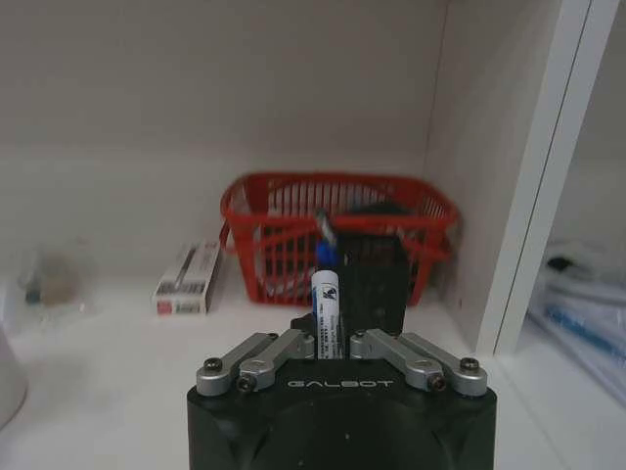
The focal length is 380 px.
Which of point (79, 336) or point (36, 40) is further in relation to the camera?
point (36, 40)

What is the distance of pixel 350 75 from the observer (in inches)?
18.92

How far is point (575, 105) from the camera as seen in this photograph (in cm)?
27.2

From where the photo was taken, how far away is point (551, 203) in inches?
11.87

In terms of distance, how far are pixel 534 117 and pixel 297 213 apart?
1.069 ft

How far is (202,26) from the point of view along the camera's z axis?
45.6cm

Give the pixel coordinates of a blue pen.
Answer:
[326, 294]

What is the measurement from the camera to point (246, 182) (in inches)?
19.57

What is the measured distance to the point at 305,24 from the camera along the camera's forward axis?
0.457 m

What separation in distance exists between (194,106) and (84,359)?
1.059 ft

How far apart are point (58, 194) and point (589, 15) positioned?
61.9cm

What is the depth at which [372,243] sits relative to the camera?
351mm

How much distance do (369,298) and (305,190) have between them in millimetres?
265

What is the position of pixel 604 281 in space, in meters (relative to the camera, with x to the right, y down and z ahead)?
(0.335, 0.049, 0.429)

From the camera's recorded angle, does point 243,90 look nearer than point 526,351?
No

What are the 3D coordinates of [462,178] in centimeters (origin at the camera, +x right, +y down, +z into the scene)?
(16.2, -6.3, 40.2)

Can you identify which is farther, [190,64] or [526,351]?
[190,64]

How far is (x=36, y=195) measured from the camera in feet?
1.770
